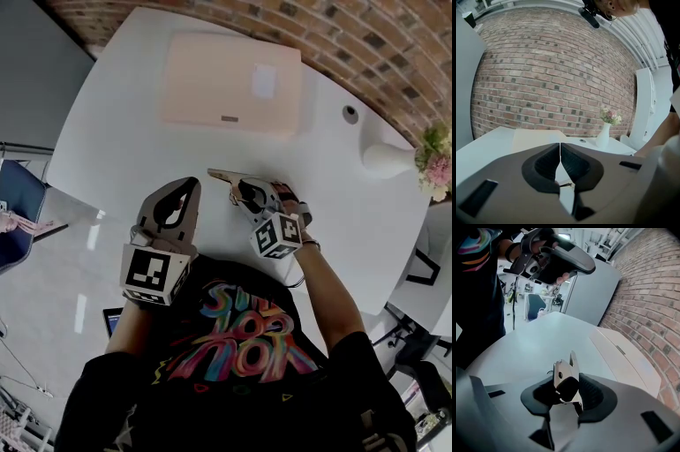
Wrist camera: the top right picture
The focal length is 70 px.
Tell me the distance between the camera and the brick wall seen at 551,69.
Maybe 48.9 cm.
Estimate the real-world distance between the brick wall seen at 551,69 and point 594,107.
Around 54.8 cm, point to point.
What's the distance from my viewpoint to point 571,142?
About 50.6 cm.
